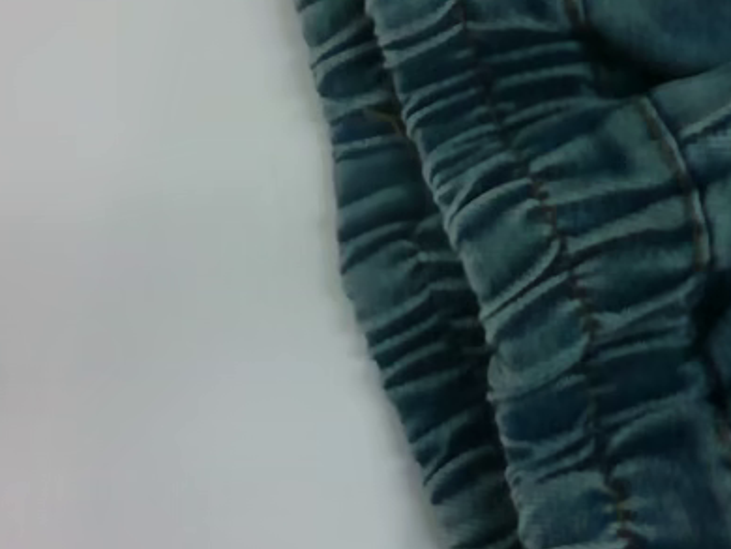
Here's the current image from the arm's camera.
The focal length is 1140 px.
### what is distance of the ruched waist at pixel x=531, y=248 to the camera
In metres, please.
0.20 metres.

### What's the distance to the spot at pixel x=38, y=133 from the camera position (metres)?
0.24 metres or so.

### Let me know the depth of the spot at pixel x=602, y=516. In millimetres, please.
About 198 millimetres.

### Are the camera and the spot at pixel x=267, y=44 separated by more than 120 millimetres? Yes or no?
yes

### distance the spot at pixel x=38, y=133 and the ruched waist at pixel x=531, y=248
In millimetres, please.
~106 millimetres

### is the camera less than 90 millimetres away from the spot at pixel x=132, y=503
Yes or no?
no

